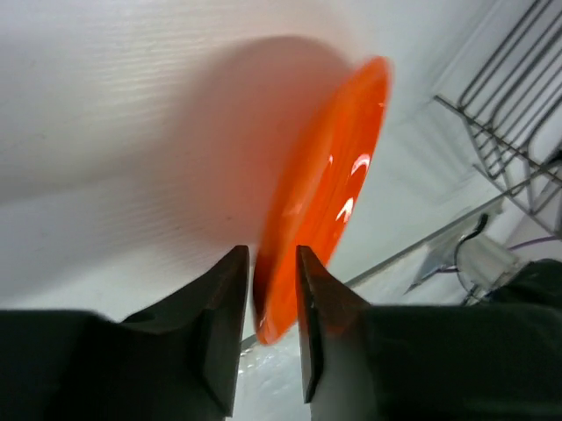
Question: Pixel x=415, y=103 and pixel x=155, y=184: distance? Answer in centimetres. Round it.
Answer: 19

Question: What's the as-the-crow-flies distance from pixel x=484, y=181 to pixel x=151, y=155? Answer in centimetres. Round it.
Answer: 44

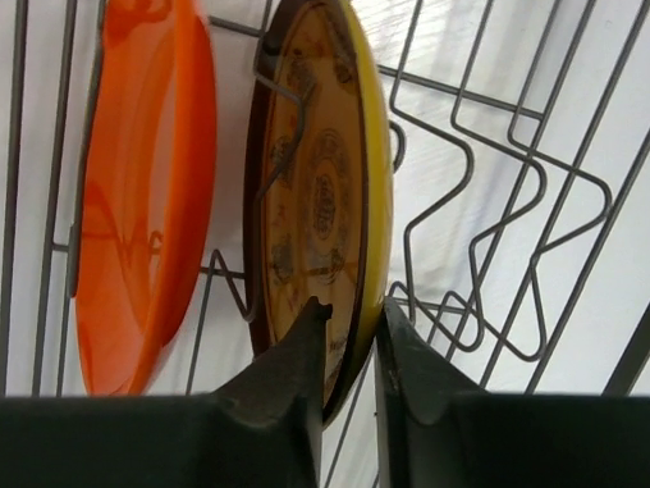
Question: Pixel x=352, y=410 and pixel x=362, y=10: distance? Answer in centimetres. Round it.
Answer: 22

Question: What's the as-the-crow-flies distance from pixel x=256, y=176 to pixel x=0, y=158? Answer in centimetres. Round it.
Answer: 11

